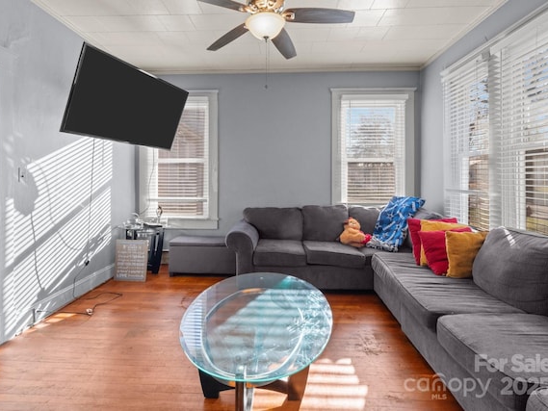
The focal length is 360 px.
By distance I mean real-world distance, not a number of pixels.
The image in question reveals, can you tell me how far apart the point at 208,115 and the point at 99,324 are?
9.28 feet

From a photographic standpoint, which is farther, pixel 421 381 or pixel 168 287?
pixel 168 287

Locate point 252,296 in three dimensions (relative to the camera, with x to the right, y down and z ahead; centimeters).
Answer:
(-13, 56, 219)

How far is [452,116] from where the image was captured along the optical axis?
3.75 m

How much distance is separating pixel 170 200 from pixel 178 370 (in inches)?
112

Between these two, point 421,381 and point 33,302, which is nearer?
point 421,381

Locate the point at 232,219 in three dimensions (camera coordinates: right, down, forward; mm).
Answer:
(-547, 189, 4684)

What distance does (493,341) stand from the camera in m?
1.61

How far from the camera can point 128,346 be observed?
2454mm

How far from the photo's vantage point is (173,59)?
4173 millimetres

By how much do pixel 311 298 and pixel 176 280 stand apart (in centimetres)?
235

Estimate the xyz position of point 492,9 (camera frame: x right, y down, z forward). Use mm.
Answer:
(1808, -1627, 3000)

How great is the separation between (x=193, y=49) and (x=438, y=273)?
3.27 metres

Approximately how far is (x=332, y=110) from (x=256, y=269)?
2253mm

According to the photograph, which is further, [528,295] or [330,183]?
[330,183]

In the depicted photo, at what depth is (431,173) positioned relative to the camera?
4.26 metres

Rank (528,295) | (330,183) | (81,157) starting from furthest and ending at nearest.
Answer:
(330,183)
(81,157)
(528,295)

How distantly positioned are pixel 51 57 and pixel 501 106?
377 centimetres

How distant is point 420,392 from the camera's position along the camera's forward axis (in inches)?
78.0

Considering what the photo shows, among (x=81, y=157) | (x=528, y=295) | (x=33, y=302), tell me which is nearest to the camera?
(x=528, y=295)

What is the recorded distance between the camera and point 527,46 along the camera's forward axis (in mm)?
2610

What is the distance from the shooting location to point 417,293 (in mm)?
2299

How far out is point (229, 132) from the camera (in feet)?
15.2
